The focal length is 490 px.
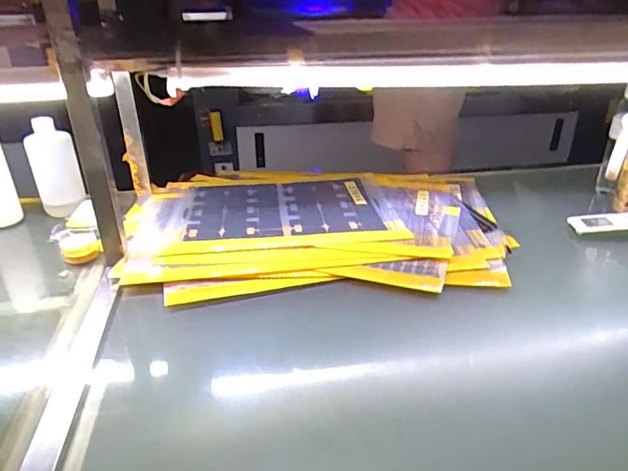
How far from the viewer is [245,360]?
0.841m

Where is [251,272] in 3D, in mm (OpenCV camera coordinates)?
(-90, 54, 708)

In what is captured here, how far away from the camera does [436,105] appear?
1.468 m

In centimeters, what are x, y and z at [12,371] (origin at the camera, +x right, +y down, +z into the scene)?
(-48.2, 21.8, 78.2)

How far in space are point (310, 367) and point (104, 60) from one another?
23.28 inches

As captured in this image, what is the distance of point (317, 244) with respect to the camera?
2.518ft

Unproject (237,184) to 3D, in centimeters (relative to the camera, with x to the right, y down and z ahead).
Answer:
(-15.3, -10.1, 97.3)

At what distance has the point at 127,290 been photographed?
66.4 cm

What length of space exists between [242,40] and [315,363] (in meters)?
0.560

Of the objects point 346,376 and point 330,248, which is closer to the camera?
point 330,248

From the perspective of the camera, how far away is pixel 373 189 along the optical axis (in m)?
0.997

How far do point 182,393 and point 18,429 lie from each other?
414 mm

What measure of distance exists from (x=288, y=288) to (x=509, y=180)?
61.6 centimetres

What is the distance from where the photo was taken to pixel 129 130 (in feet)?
2.743

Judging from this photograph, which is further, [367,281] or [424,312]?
[424,312]

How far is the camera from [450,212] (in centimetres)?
87.9

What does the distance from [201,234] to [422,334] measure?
42.6 centimetres

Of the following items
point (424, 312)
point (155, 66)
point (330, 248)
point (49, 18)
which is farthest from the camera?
point (424, 312)

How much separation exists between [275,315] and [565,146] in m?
1.942

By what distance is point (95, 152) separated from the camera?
59.7 cm

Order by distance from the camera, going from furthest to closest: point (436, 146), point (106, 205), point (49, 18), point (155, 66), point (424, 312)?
point (436, 146) → point (424, 312) → point (106, 205) → point (155, 66) → point (49, 18)

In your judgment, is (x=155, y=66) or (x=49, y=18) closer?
(x=49, y=18)

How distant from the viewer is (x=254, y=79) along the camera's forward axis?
64.1 centimetres
